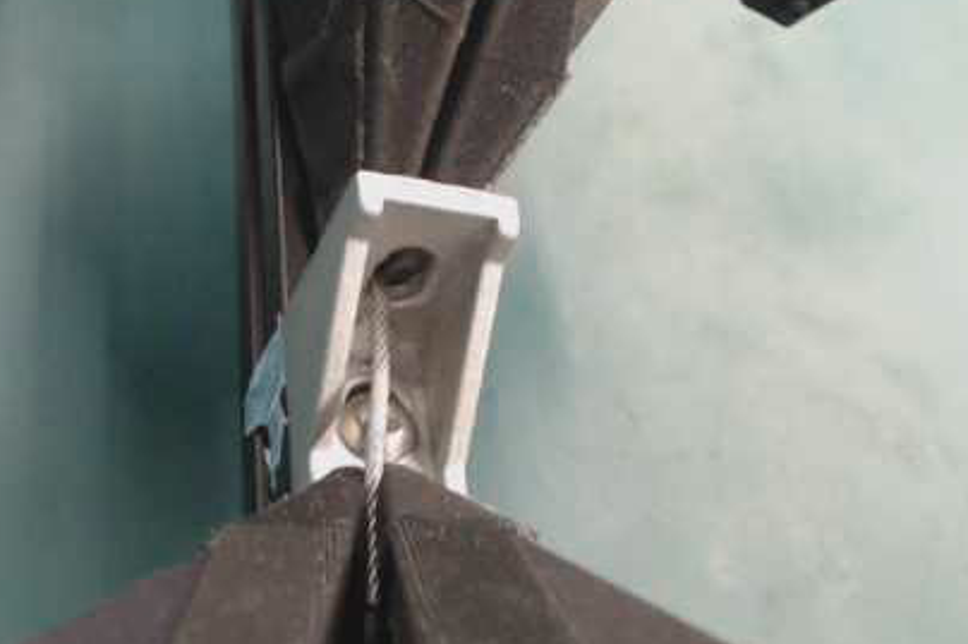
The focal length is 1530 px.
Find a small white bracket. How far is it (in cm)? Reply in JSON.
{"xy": [432, 242], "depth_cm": 16.8}
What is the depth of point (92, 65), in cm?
25.0
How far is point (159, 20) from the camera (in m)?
0.26
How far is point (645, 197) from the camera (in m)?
0.28
